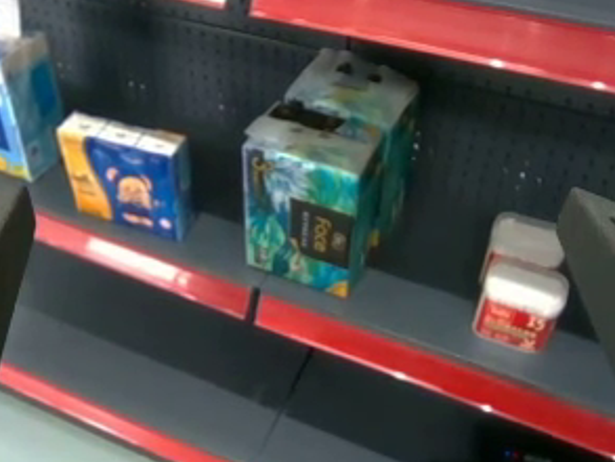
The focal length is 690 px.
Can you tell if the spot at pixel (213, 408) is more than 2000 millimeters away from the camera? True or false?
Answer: False
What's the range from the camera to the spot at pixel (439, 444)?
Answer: Approximately 1053 millimeters
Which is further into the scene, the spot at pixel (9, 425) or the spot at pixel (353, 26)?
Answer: The spot at pixel (9, 425)
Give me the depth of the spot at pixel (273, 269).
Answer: Approximately 810 millimeters
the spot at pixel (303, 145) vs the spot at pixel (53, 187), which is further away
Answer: The spot at pixel (53, 187)
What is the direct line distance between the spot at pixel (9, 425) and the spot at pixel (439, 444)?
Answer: Approximately 704 millimeters
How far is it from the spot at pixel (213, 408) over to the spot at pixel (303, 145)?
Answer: Approximately 532 millimeters
